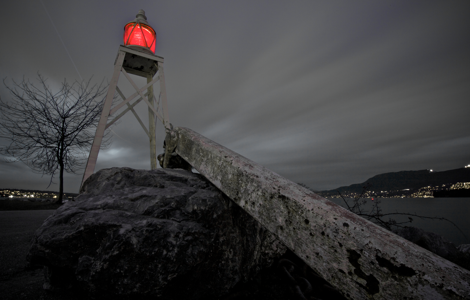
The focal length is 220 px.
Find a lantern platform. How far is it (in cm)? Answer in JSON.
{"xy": [139, 62], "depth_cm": 462.4}
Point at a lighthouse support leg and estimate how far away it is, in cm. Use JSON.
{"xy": [103, 117], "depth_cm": 387.4}
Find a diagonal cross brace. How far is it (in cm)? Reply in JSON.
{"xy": [142, 94], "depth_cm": 430.0}
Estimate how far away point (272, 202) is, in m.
1.864
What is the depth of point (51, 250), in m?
1.749
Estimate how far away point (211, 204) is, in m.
2.125
